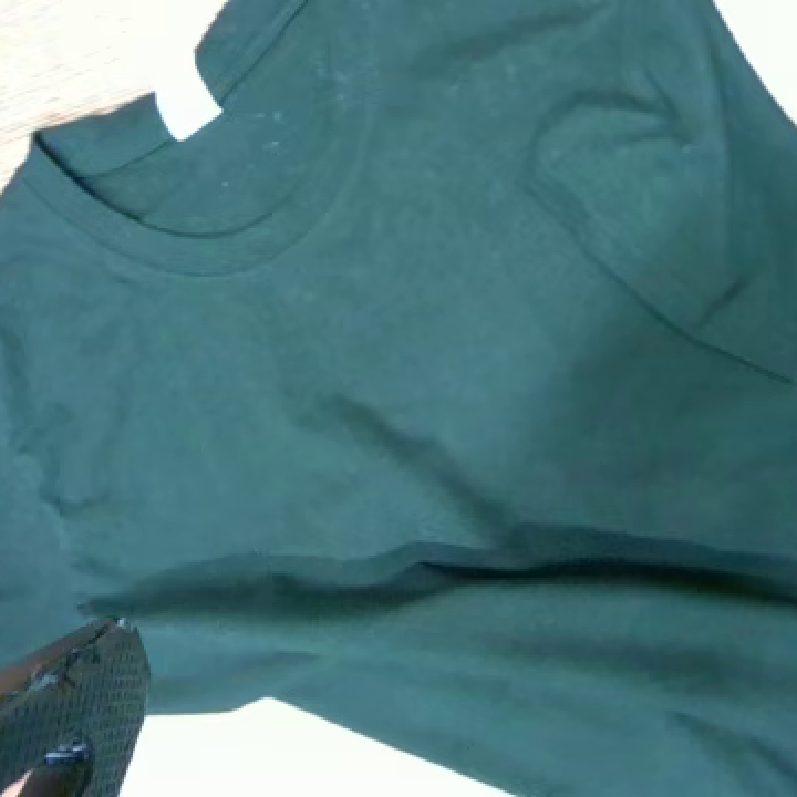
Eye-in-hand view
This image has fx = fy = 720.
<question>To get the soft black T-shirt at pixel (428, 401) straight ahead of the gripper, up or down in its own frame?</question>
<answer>Down</answer>
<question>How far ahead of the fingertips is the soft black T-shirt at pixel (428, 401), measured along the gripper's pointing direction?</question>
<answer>10.1 inches</answer>
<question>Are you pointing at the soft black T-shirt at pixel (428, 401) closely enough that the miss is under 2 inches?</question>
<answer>No</answer>
